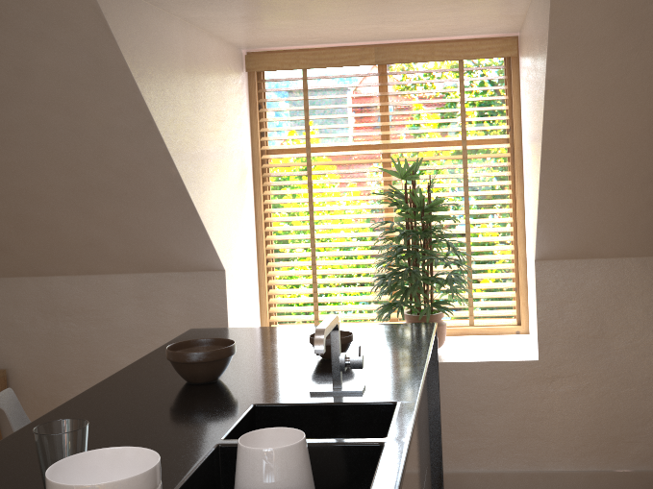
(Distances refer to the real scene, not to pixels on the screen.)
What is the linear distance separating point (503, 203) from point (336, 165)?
932mm

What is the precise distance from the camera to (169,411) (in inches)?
90.7

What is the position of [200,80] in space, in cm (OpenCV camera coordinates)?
(-56, -73, 381)

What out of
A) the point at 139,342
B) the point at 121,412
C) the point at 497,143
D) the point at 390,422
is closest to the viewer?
the point at 390,422

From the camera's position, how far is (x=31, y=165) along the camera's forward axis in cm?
353

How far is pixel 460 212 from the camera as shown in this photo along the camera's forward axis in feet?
14.6

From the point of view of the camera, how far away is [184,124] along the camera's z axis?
358 cm

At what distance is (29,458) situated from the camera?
1988 millimetres

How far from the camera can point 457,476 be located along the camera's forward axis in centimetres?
399

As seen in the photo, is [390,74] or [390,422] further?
[390,74]

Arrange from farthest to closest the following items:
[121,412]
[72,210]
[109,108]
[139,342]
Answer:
[139,342]
[72,210]
[109,108]
[121,412]

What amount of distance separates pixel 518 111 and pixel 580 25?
170 centimetres

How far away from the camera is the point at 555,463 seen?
155 inches

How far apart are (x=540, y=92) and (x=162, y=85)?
1.46 m

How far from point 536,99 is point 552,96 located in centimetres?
38

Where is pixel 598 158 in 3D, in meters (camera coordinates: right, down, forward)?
(1.06, -0.33, 3.24)

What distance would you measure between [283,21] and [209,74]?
18.2 inches

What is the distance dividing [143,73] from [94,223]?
3.09ft

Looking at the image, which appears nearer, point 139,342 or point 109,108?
point 109,108

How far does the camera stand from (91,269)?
4.17 metres

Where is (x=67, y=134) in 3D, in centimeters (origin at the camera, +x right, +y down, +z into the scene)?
(-100, -43, 335)

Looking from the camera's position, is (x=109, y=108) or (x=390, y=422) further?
(x=109, y=108)

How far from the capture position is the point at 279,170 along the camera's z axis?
4.70 m
